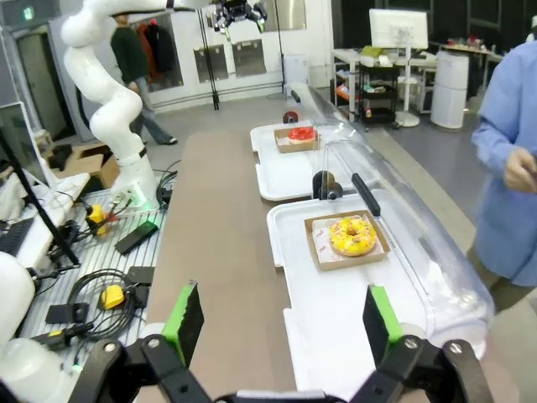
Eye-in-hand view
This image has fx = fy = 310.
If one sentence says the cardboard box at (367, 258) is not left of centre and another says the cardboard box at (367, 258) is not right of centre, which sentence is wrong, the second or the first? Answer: The second.
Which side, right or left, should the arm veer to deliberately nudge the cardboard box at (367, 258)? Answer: Right.
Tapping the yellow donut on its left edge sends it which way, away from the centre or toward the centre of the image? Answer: Away from the centre.
